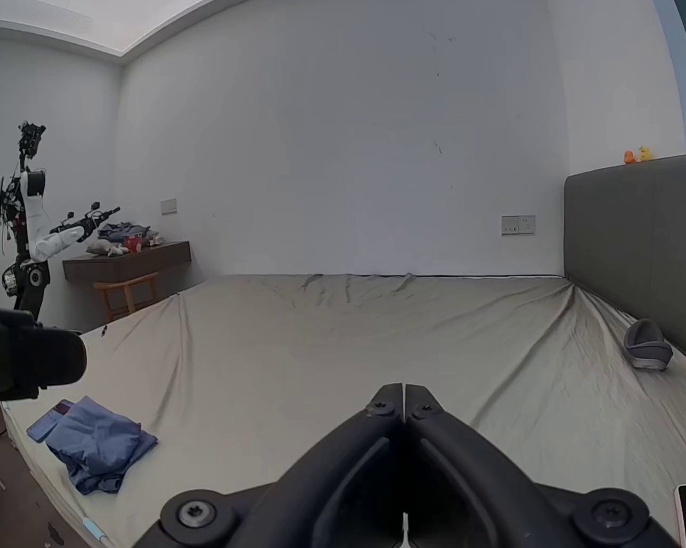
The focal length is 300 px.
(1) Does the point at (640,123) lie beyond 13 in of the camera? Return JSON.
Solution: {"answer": true}
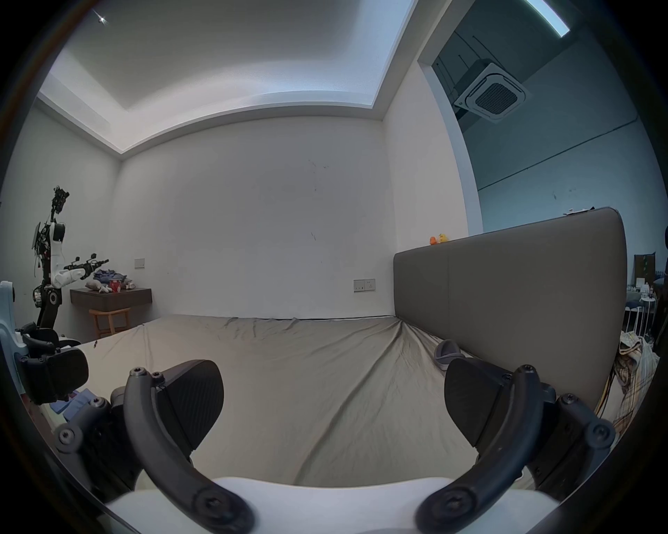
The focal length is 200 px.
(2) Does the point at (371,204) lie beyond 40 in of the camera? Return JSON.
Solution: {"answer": true}
